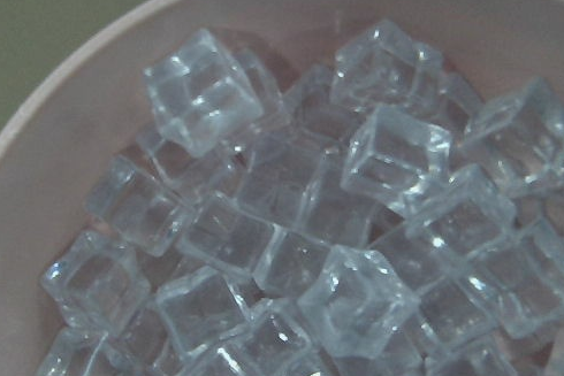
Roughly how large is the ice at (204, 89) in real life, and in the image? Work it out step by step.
Physical size ≈ 2.8 cm
Opposite edges: (156, 122), (240, 66)
Size in the image = √((240 − 156)² + (122 − 66)²) = 101 px
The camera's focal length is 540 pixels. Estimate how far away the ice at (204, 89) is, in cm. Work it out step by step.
Depth = focal length × physical size / size in the image = 540 × 2.8 / 101 = 15.0 cm
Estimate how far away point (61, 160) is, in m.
0.14
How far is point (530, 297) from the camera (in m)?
0.15
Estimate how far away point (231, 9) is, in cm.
13.8
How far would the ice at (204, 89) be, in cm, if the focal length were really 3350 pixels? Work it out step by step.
Depth = focal length × physical size / size in the image = 3350 × 2.8 / 101 = 92.9 cm
